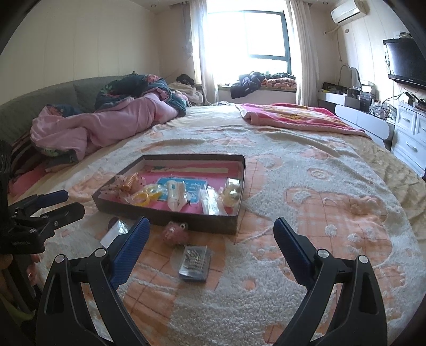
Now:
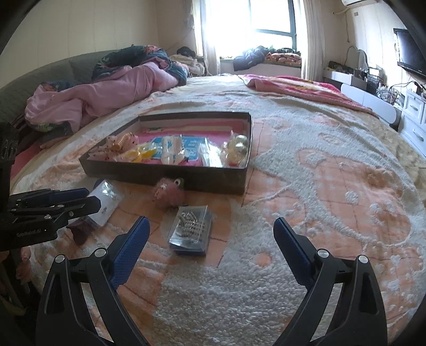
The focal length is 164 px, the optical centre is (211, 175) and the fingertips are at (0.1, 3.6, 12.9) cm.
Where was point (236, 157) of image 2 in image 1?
[230, 202]
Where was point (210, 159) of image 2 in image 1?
[209, 205]
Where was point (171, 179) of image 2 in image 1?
[177, 223]
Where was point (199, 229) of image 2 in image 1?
[201, 263]
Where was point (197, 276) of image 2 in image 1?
[200, 296]
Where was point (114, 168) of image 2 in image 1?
[125, 208]
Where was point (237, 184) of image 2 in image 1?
[231, 227]
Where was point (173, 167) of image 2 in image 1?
[179, 213]
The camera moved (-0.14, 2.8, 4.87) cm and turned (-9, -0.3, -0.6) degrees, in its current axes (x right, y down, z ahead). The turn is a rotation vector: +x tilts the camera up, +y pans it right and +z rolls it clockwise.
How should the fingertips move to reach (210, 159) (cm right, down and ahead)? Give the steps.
Match in image 1: (209, 205)
Lens distortion: small
Without the rotation = (209, 205) rotated by (9, 0.3, 0.6) degrees = (210, 179)
Disparity in y = 179 - 159 = 20 px
Pixels from centre = 179 - 175 = 4 px
Depth = (focal length × move down - pixels from centre × move ahead) / disparity = (164 × 2.8 - 4 × 4.87) / 20 = (459.2 - 19.48) / 20 = 439.72 / 20 = 22.0 cm
Right of the camera = (x - centre x) × depth / focal length = (210 - 211) × 22.0 / 164 = -0.1 cm
Down from the camera = (y - centre y) × depth / focal length = (159 - 175) × 22.0 / 164 = -2.1 cm
Offset = (right, down, depth) - fingertips = (-0.1, -2.1, 22.0) - (0.1, 3.6, 12.9) = (-0.2, -5.7, 9.1) cm
Is that point where the fingertips would close? no
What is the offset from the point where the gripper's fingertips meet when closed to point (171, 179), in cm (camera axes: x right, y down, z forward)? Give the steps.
Match in image 1: (177, 223)
Lens distortion: too large to triangulate
Depth ≈ 18.6 cm
Right of the camera = (x - centre x) × depth / focal length = (171 - 211) × 18.6 / 164 = -4.5 cm
Down from the camera = (y - centre y) × depth / focal length = (179 - 175) × 18.6 / 164 = 0.5 cm
Offset = (right, down, depth) - fingertips = (-4.5, 0.5, 18.6) - (0.1, 3.6, 12.9) = (-4.6, -3.1, 5.7) cm
Is that point where the fingertips would close? no
